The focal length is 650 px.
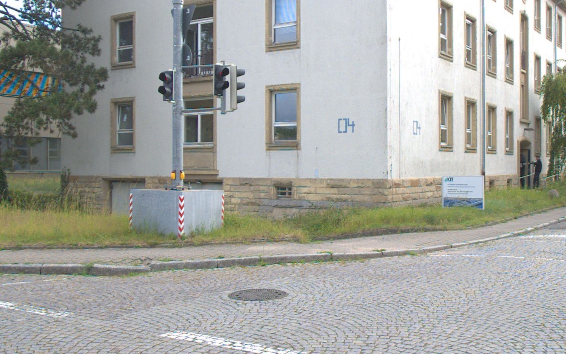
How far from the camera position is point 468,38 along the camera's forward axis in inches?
1125

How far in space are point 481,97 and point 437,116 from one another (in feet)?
17.7

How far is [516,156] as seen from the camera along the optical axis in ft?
111

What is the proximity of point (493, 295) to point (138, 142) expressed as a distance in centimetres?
2206

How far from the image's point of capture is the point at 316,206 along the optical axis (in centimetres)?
2267

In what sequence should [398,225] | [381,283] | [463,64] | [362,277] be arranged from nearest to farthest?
1. [381,283]
2. [362,277]
3. [398,225]
4. [463,64]

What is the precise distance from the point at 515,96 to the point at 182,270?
27.4 m

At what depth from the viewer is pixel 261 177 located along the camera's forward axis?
2418 centimetres

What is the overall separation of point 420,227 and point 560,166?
22.5 meters

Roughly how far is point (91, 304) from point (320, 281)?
3.04 m

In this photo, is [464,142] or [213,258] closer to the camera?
[213,258]

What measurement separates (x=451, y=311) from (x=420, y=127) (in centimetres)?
1705

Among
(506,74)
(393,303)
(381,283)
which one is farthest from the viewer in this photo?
(506,74)

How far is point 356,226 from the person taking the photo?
726 inches

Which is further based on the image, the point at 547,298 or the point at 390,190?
the point at 390,190

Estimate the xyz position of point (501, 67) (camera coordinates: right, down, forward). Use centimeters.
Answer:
(1074, -515, 3148)

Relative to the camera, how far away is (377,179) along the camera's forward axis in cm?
2147

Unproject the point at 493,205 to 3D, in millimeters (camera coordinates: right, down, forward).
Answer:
(6574, 846, 20029)

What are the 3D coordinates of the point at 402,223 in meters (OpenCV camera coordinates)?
(3.25, 1.19, 17.53)

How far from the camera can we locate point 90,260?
11.4m

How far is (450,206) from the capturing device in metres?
19.9

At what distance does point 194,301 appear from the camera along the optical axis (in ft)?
25.7
